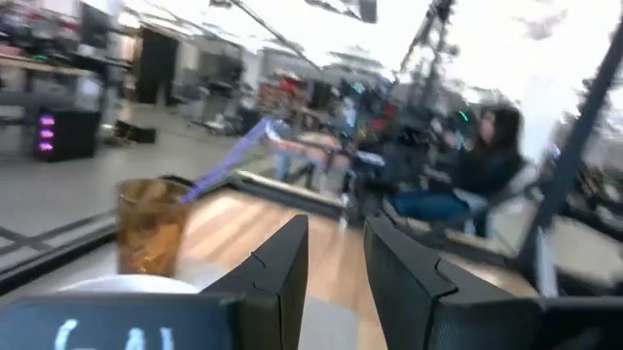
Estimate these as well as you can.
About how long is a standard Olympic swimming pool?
About 50 metres.
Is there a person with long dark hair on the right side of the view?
Yes, there is.
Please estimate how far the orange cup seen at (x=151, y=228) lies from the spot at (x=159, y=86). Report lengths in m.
5.24 m
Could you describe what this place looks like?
It looks like a big, bright indoor workspace with equipment spread around and people in the background. In front is a light wood-toned surface edged by dark rails, with a brownish-orange container on the left. Two black gripper fingers point into the view from the bottom.
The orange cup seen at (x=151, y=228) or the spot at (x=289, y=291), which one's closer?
the spot at (x=289, y=291)
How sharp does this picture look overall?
Most of it is quite blurry, with only the dark gripper fingers near the bottom looking fairly crisp.
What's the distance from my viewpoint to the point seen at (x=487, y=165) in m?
1.82 m
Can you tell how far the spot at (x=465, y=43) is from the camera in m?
3.59 m
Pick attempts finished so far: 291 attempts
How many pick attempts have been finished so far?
So far, 291 attempts have been finished.
